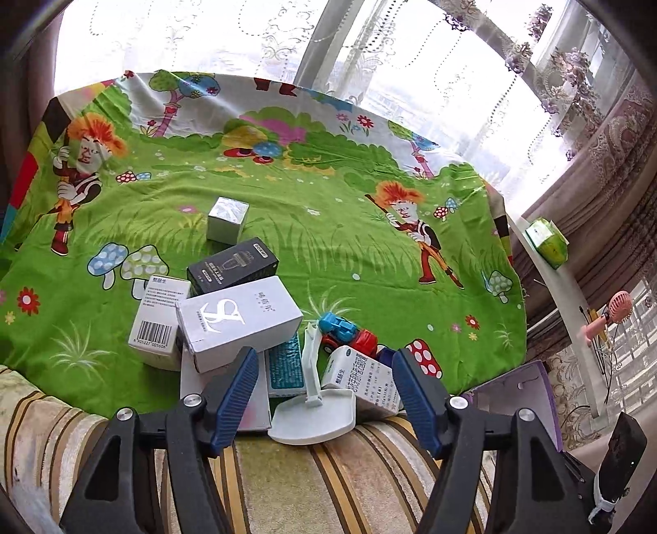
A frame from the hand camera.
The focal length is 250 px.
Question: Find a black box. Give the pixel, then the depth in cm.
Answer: (x=232, y=267), 22.1 cm

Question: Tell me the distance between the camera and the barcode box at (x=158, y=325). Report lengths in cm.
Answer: Approximately 16.2 cm

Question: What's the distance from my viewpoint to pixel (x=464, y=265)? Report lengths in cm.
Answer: Approximately 42.6 cm

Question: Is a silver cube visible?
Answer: Yes

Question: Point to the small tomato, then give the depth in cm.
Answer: I can't answer that: there isn't a small tomato in the photo.

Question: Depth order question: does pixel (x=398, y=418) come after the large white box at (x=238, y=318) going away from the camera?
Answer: Yes

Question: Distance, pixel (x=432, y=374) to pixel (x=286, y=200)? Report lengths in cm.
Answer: Approximately 31.8 cm

